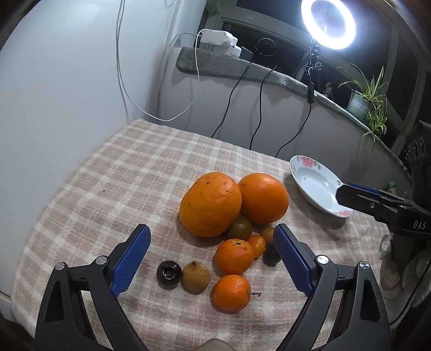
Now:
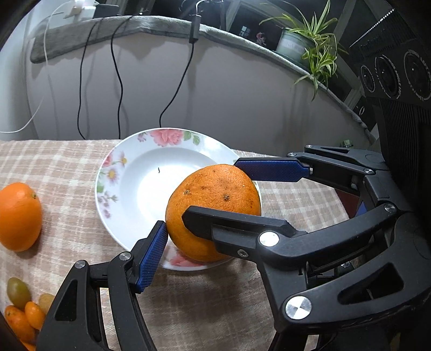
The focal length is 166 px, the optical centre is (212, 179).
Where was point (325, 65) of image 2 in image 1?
[380, 126]
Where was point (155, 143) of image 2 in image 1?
[303, 164]
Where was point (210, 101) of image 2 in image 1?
[309, 144]
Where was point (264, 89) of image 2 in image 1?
[341, 139]
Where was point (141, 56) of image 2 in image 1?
[274, 102]
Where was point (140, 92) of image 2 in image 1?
[267, 127]
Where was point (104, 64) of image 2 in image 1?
[246, 98]
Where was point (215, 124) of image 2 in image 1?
hidden
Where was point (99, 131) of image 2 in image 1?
hidden
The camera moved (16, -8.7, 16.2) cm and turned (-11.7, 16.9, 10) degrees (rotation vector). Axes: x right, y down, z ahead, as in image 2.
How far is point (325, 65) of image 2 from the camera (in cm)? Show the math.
Same point in image 1: (380, 126)
Lens distortion: too large to triangulate
Estimated depth ≈ 22.5 cm
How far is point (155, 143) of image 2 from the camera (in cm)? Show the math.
Same point in image 1: (303, 164)
Lens distortion: too large to triangulate
Estimated depth ≈ 20.0 cm
